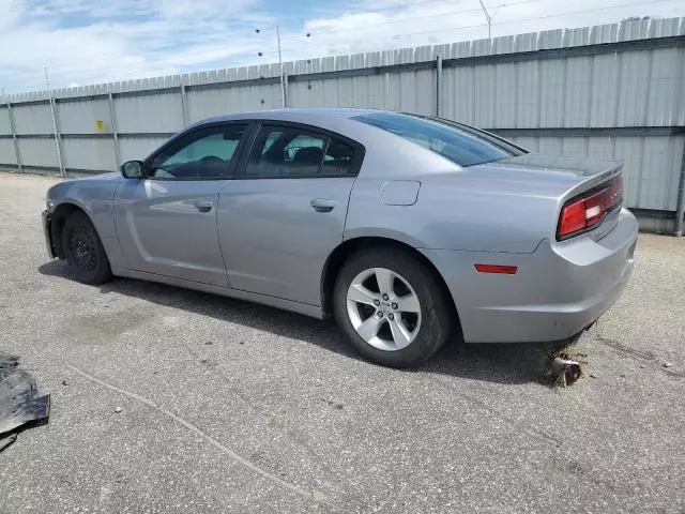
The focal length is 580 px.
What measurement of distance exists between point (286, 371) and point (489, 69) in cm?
635

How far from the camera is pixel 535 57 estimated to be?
25.9ft

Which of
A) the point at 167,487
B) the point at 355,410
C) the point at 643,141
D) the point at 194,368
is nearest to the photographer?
the point at 167,487

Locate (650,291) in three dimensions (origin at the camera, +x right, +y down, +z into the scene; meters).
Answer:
(2.65, 0.30, 4.99)

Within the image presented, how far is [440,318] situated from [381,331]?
0.46m

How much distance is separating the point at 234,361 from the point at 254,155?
4.69 feet

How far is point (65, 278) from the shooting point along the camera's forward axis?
18.7 feet

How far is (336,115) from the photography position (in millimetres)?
3904

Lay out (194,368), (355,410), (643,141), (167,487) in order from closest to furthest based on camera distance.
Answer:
(167,487) → (355,410) → (194,368) → (643,141)

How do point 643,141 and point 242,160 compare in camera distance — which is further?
point 643,141

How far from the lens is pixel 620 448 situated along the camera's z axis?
266 centimetres

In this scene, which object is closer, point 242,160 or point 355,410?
point 355,410

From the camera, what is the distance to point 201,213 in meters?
4.22

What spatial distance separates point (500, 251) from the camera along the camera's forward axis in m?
3.00

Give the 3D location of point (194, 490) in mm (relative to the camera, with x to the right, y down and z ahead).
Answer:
(-621, 979, 2430)

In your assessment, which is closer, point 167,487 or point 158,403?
point 167,487

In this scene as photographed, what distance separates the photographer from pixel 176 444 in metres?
2.77

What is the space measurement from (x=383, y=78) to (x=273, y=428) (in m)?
7.60

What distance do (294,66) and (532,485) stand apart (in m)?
9.46

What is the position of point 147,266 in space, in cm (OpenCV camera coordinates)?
(-160, 7, 476)

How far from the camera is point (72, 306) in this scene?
4.86 meters

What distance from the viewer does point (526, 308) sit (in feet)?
9.96

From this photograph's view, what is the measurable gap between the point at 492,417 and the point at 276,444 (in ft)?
3.61
